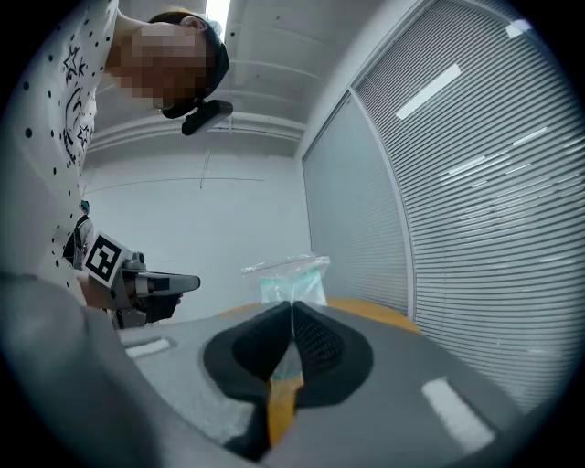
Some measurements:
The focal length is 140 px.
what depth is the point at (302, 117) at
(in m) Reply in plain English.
The point at (302, 117) has a depth from the camera of 1.81 m.
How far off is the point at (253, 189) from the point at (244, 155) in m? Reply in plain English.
The Euclidean distance from the point at (244, 155) to the point at (253, 189) measures 0.64 m.
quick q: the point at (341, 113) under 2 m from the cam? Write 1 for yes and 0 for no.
1
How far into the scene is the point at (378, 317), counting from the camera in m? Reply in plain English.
The point at (378, 317) lies at roughly 0.56 m from the camera.
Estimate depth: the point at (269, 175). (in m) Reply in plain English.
The point at (269, 175) appears at a camera distance of 1.97 m.
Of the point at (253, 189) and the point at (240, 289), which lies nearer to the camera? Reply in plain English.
Of the point at (253, 189) and the point at (240, 289), the camera is closer to the point at (240, 289).
